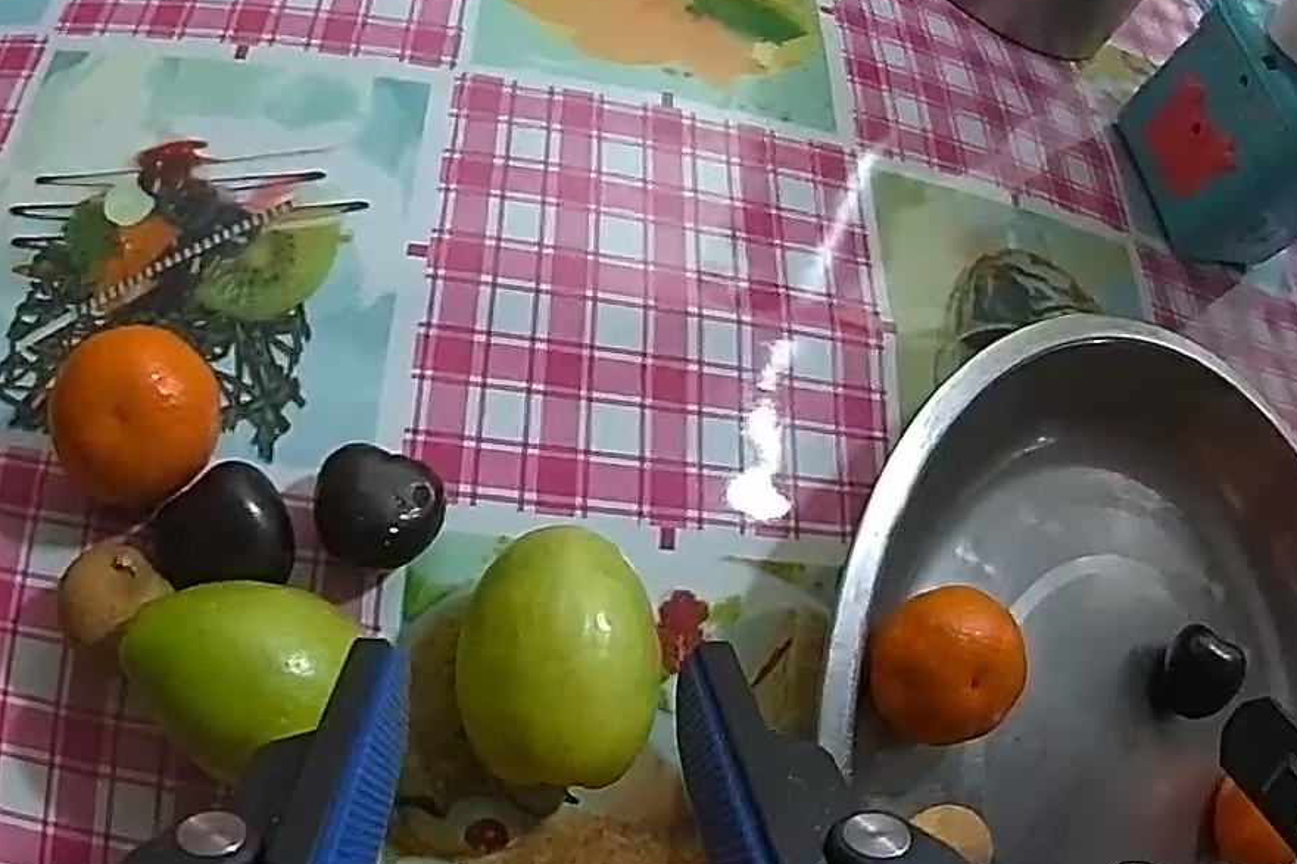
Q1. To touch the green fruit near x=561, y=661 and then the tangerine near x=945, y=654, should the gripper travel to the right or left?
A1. Right.

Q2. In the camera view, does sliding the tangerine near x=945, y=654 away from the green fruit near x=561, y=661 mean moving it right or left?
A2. Right.

